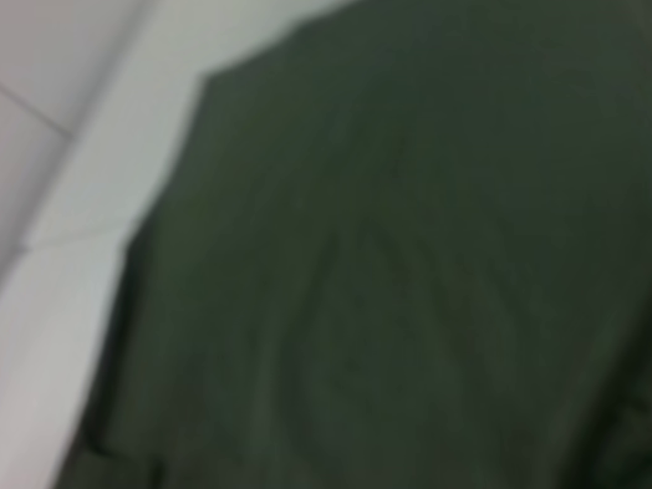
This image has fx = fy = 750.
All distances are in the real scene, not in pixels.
As the crow flies, the spot at column 157, row 401 to the spot at column 550, row 483 is 310 millimetres.
In this image, the depth of the spot at column 202, row 69 is roughly 859 millimetres.
From the lens, the spot at column 371, row 431 is about 399 millimetres away.
Seen from the camera, the spot at column 213, row 217 lies at a depth of 639 millimetres.
